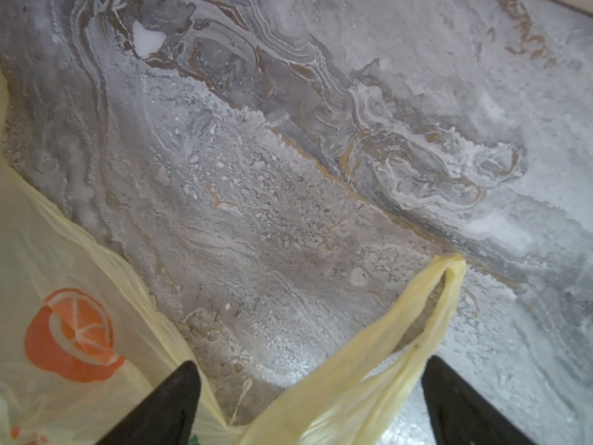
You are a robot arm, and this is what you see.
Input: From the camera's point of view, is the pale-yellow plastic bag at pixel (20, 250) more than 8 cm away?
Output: yes
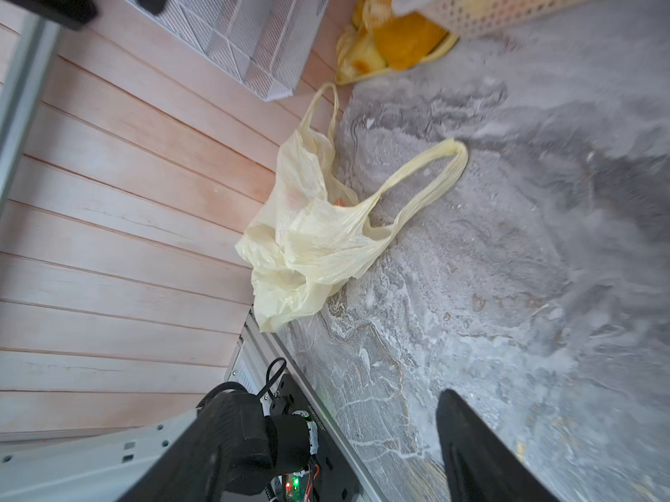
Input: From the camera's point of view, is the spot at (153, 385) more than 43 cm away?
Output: yes
